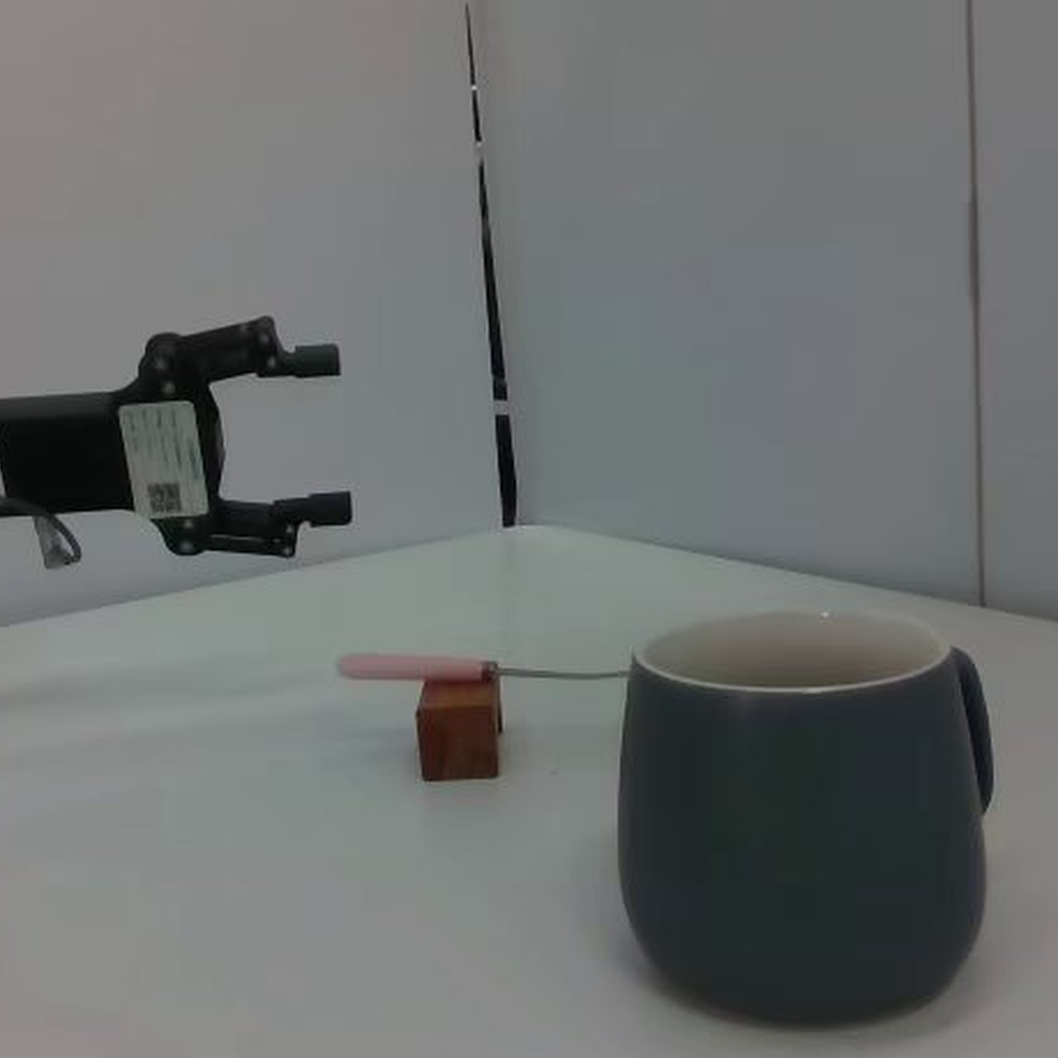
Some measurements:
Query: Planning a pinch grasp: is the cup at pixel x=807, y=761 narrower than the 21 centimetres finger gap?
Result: Yes.
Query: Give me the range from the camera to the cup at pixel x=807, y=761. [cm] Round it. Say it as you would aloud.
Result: Thirty-three centimetres.
